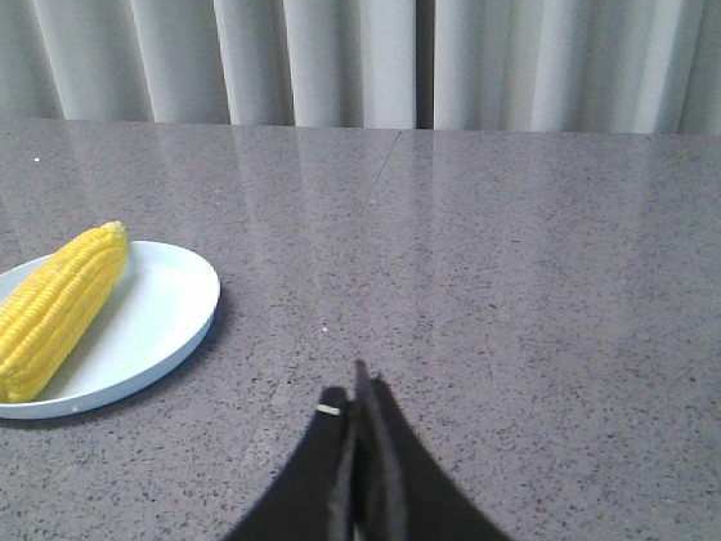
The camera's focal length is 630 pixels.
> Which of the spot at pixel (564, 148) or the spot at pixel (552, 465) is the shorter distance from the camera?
the spot at pixel (552, 465)
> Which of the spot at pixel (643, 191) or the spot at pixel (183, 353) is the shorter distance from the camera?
the spot at pixel (183, 353)
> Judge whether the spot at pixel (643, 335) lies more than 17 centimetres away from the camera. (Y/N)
Y
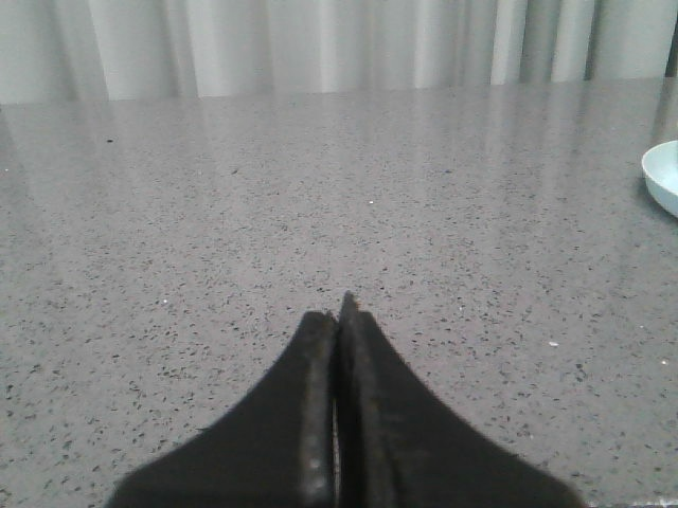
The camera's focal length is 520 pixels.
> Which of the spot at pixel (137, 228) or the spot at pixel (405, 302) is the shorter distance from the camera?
the spot at pixel (405, 302)
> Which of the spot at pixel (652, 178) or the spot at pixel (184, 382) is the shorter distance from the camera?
the spot at pixel (184, 382)
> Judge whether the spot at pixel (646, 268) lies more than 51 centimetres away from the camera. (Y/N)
N
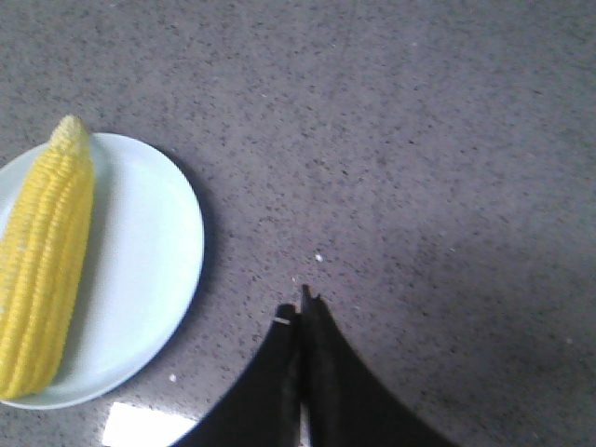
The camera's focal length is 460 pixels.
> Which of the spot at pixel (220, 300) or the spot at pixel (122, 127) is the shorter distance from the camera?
the spot at pixel (220, 300)
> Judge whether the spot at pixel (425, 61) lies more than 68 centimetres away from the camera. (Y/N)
N
